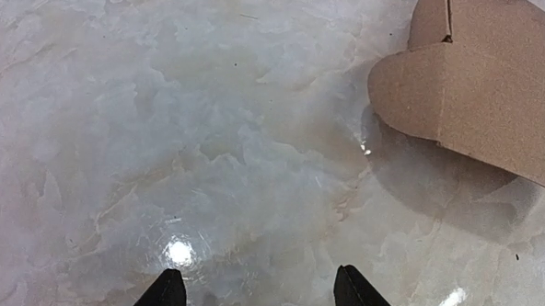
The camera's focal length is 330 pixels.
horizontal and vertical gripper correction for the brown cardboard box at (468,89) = Right 87 mm, then up 49 mm.
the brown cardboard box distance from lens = 115 mm.
